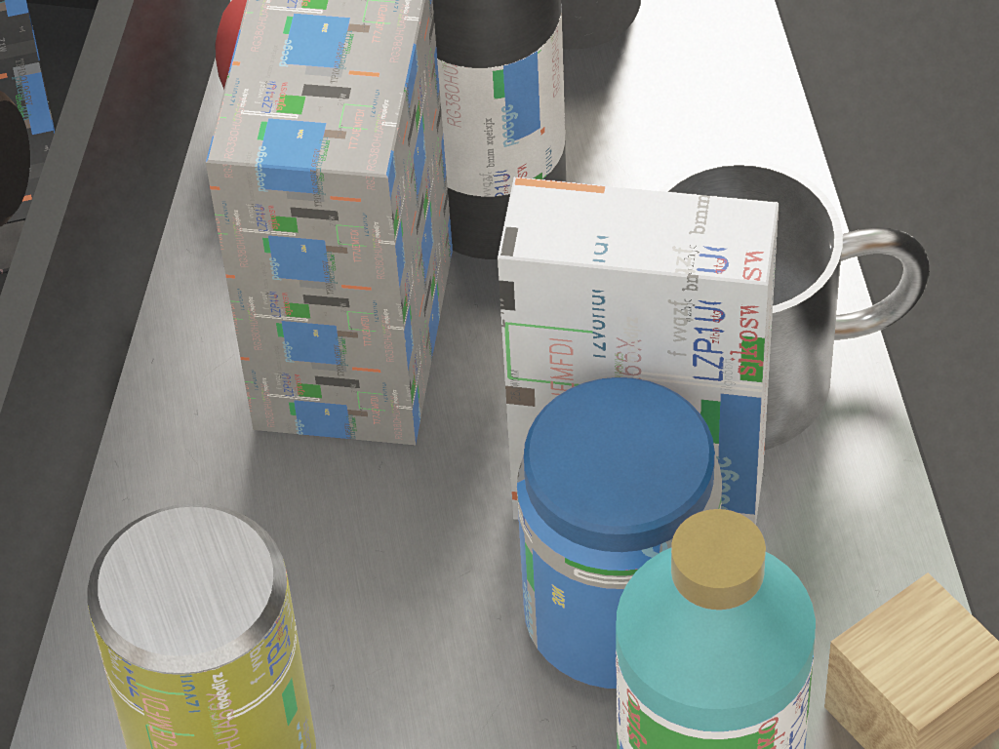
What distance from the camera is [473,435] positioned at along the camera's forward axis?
117.8 cm

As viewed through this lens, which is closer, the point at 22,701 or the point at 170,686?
the point at 170,686

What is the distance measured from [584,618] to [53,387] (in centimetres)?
21.3

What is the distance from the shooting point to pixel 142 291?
1221mm

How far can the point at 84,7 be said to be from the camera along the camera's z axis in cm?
131.5

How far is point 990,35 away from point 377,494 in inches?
18.27

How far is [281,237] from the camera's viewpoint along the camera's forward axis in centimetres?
108.1

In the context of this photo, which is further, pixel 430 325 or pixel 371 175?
pixel 430 325

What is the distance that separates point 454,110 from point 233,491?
169mm

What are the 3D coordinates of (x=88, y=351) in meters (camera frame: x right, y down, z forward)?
(-0.156, -0.009, 1.149)

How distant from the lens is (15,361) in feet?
3.467

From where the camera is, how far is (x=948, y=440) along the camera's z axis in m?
1.703

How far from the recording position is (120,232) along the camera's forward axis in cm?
117.6

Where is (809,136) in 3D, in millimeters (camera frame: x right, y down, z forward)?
(129, -99, 1261)

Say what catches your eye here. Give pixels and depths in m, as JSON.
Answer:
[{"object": "box", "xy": [334, 214], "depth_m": 1.066}]

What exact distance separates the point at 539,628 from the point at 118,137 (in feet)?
0.819

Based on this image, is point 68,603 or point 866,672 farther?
point 68,603

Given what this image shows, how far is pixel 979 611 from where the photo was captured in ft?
5.567
